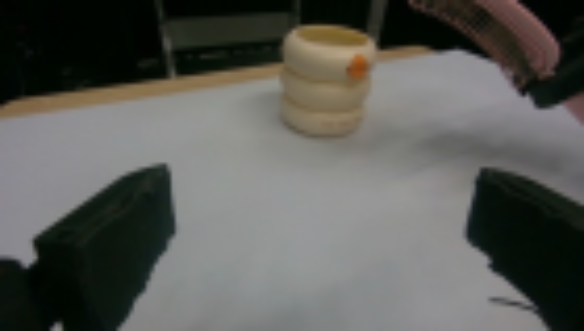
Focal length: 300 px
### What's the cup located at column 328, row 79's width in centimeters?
9.6 cm or so.

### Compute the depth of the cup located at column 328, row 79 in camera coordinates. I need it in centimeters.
Roughly 29.5 cm.

